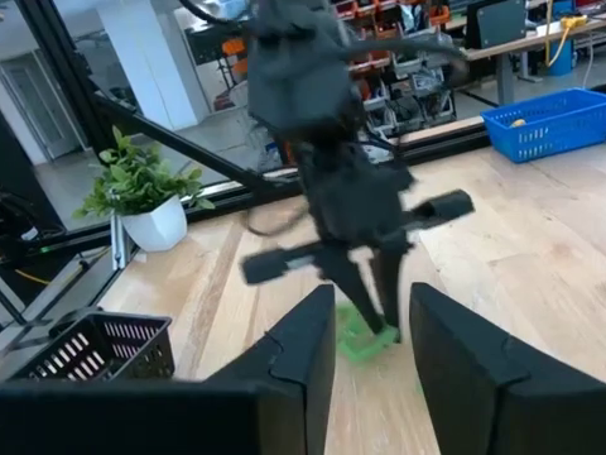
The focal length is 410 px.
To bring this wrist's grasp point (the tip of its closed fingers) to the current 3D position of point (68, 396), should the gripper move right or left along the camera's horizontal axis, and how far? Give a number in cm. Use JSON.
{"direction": "left", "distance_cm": 3.8}

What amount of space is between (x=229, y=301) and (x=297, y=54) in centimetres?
28.8

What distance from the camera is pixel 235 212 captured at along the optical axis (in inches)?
27.55

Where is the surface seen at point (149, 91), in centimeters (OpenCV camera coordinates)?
(-175.7, -156.2, 481.8)

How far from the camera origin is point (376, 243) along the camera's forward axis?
0.287 m

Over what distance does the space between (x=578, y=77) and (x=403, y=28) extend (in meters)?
2.262

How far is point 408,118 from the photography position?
2.240m

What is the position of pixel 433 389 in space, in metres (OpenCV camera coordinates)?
(0.027, 0.034, 0.083)

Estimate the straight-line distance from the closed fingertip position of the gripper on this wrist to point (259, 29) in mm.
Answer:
210

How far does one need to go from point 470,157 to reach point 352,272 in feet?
1.358

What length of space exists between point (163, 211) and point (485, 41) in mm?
2059

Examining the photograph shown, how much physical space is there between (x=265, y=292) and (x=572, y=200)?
0.354 m

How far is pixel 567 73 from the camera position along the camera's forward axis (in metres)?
3.433

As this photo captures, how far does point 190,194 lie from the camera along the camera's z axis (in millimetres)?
648

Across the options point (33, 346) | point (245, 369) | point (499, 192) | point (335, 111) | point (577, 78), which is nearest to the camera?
point (245, 369)

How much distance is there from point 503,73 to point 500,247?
2.367 m

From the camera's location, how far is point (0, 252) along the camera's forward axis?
75.3 centimetres

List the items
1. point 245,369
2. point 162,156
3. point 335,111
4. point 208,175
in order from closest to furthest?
point 245,369 → point 335,111 → point 162,156 → point 208,175

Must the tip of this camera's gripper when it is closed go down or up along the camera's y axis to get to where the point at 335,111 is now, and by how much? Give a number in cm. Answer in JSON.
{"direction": "up", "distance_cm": 8.8}

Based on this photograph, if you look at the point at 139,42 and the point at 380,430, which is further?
the point at 139,42

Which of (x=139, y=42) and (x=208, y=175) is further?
(x=139, y=42)

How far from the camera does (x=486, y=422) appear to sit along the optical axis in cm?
6.1

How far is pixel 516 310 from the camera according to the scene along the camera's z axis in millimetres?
315

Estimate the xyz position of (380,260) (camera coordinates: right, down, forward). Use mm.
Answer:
(59, 25, 307)

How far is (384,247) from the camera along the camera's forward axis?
0.295m

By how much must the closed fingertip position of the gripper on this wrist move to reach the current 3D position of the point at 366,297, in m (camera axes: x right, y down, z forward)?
(0.031, 0.035, 0.203)

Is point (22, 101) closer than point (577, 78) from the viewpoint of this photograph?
No
